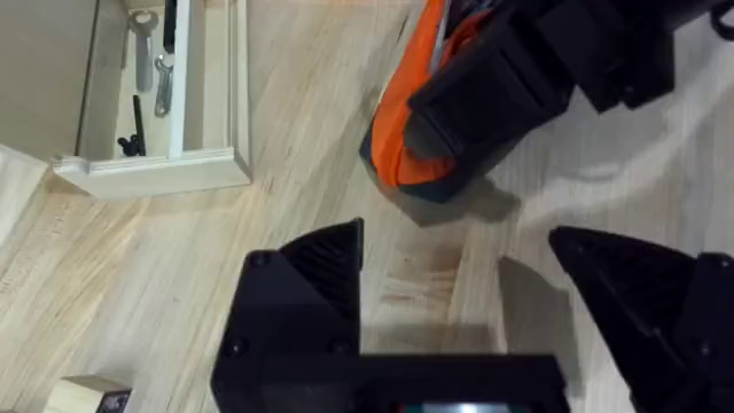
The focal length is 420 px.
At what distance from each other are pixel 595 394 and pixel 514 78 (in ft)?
0.679

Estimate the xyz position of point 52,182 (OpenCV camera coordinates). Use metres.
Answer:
(-0.238, -0.021, 0.318)

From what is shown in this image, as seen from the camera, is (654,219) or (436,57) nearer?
(436,57)

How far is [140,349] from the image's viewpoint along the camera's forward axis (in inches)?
10.85

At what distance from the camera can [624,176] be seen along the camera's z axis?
11.97 inches

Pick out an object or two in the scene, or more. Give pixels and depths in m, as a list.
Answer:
- bag (408,137): 0.227 m

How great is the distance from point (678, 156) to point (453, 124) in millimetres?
223

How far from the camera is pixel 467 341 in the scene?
270mm

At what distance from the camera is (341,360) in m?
0.101

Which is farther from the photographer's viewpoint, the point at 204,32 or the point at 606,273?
the point at 204,32

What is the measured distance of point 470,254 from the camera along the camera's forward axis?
0.289 m

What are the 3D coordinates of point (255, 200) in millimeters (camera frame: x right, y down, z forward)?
(-80, -8, 308)

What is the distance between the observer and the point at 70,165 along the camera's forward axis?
263mm

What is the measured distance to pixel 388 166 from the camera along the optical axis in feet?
0.882

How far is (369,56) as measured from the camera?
34.7 cm

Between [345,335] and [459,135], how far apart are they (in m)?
0.113

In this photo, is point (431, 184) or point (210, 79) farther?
point (210, 79)

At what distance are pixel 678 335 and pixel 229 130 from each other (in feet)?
0.892
